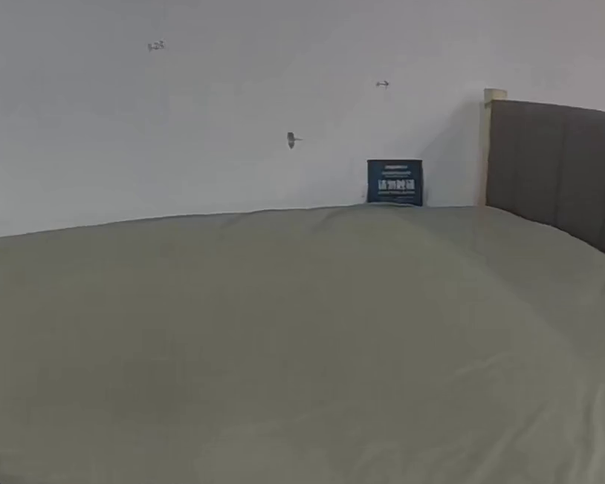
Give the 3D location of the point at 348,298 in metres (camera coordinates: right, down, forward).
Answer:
(0.067, 0.077, 0.603)

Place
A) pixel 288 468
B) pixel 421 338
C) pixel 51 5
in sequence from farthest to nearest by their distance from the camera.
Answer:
pixel 51 5, pixel 421 338, pixel 288 468

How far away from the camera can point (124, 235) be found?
90.1cm

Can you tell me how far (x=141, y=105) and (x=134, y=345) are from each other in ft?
2.592

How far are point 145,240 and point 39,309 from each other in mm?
343

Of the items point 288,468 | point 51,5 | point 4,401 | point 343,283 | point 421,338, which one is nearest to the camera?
point 288,468

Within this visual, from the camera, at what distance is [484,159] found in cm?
121.6

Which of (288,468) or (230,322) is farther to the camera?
(230,322)

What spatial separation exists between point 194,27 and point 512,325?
984 millimetres

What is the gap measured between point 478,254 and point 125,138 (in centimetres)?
89.4

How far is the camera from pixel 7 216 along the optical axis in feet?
3.343

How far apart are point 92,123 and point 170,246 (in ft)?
1.586

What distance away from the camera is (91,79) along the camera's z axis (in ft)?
3.230

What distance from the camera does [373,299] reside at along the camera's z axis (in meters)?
0.604

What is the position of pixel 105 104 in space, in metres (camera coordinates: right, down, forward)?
(-0.498, -0.386, 1.012)

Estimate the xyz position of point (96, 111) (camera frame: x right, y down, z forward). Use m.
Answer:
(-0.523, -0.368, 1.011)

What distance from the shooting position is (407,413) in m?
0.378

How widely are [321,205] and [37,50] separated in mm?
903

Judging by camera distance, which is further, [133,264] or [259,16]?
[259,16]

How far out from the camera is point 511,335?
51.4 cm

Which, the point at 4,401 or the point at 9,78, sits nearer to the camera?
the point at 4,401

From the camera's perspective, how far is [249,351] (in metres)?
0.463

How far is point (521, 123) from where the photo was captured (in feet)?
3.390
